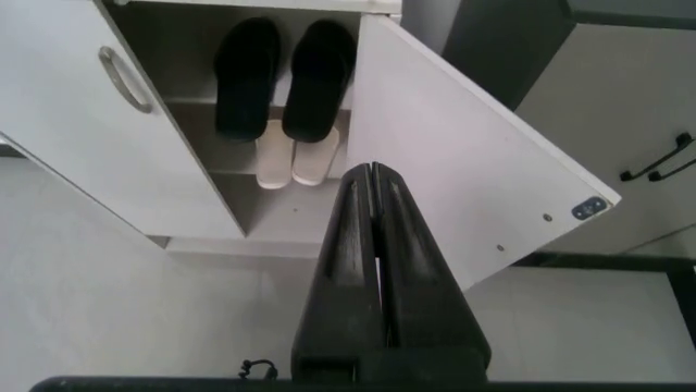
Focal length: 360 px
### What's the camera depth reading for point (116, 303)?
1102mm

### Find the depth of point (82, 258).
1145mm

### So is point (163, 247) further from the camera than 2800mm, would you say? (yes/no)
no

